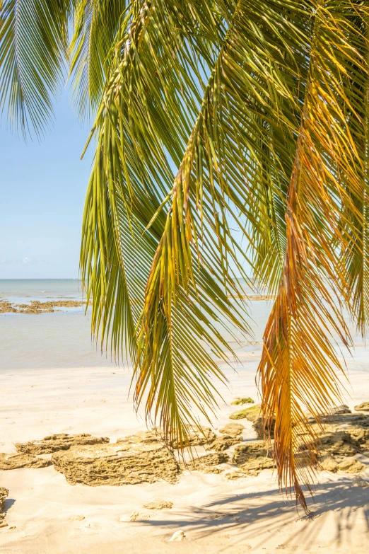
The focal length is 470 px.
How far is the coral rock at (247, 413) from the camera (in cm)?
544.1
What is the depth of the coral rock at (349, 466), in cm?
382.8
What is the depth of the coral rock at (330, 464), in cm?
386.1
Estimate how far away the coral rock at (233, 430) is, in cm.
490.6
